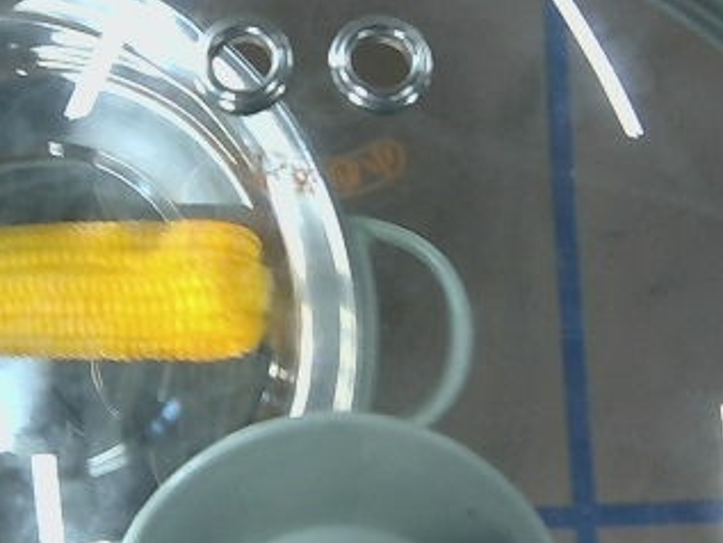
**Question:** is the surface at 217,516 more distant from the lens than the surface at 555,336
(Y/N)
**Answer:** N

**Question:** What is the direct line distance between the surface at 217,516 and the surface at 712,530?
**Answer:** Around 33.7 centimetres

**Question:** Estimate depth: the surface at 712,530.
**Answer:** Around 44.1 centimetres

**Question:** Q: distance between the surface at 400,434 and the surface at 281,101?
**Answer:** Around 10.1 centimetres

**Question:** Check whether the distance from the camera to the surface at 500,430 exceeds 20 centimetres. (Y/N)
**Answer:** Y

**Question:** Verify: the surface at 281,101 has smaller depth from the camera than the surface at 400,434. (Y/N)
**Answer:** N

